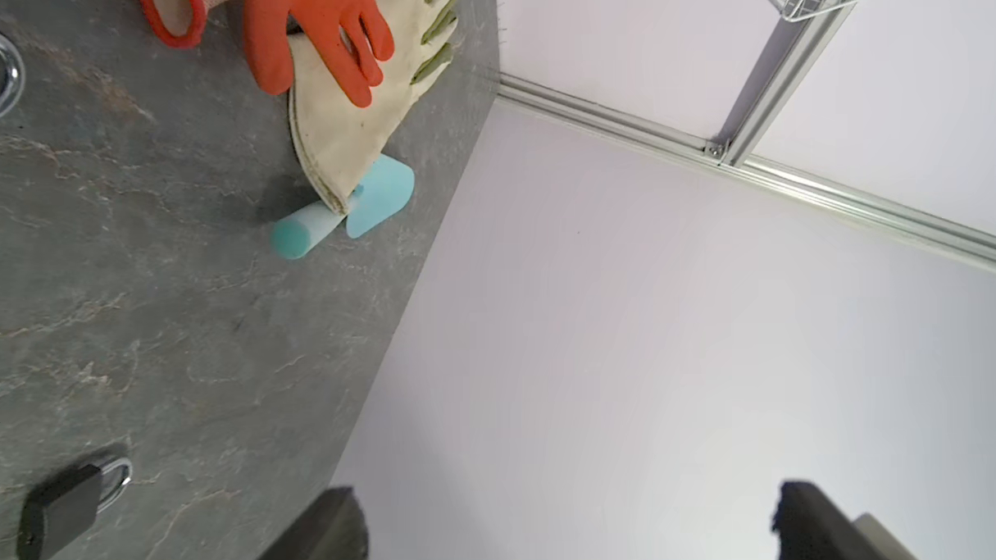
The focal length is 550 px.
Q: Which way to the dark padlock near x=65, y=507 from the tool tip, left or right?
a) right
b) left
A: b
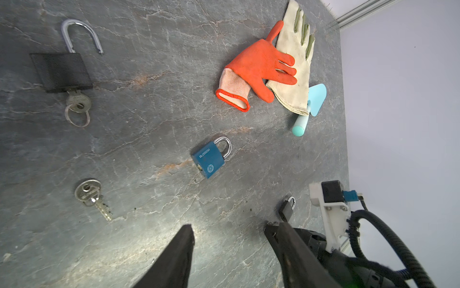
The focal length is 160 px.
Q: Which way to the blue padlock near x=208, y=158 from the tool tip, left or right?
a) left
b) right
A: a
